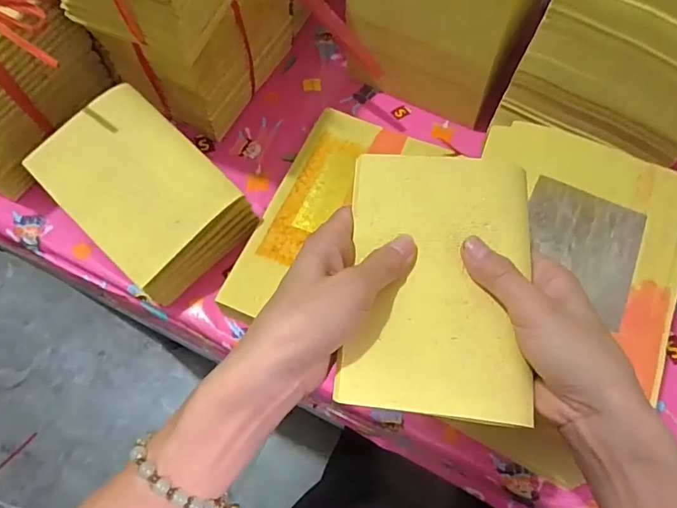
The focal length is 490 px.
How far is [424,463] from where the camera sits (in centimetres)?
44.8

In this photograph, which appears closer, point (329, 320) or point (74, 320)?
point (329, 320)

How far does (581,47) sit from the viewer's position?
0.399 meters

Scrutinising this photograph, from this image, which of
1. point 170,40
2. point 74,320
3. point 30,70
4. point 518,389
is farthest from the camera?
point 74,320

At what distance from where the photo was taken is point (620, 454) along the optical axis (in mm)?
247

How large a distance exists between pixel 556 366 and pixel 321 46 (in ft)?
1.550

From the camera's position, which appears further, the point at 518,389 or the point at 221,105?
the point at 221,105

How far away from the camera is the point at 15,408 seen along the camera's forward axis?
1.126 m

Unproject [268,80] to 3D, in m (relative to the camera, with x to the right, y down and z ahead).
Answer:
(-0.081, -0.201, 0.570)

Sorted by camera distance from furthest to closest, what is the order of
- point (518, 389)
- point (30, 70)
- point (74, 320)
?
point (74, 320)
point (30, 70)
point (518, 389)

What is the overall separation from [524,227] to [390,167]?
94 millimetres

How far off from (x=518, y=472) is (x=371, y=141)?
0.331 m

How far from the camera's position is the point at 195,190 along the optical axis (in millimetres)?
427

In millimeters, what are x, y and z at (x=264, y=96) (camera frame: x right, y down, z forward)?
(-84, -179, 561)

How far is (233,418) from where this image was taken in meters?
0.246

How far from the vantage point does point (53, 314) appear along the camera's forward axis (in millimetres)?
1208

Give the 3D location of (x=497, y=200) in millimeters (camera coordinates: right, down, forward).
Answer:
(102, -34, 310)

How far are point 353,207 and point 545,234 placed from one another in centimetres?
15.8

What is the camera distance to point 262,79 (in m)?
0.559

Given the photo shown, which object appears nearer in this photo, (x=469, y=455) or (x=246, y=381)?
(x=246, y=381)

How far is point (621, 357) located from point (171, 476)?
23.7 cm

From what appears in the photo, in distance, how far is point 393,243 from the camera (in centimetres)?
29.7

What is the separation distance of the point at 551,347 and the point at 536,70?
28.7 centimetres
